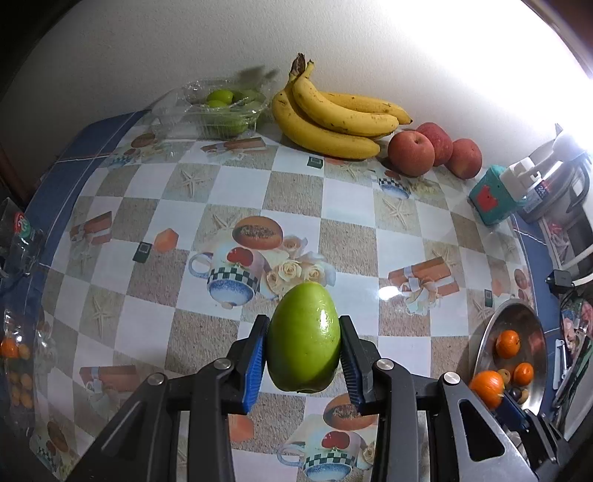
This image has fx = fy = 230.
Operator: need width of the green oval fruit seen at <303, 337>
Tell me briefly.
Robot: The real width of the green oval fruit seen at <303, 337> is roughly 1.3 in.
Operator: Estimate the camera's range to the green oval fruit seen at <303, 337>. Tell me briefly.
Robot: The camera is separated from the green oval fruit seen at <303, 337> by 3.5 in.
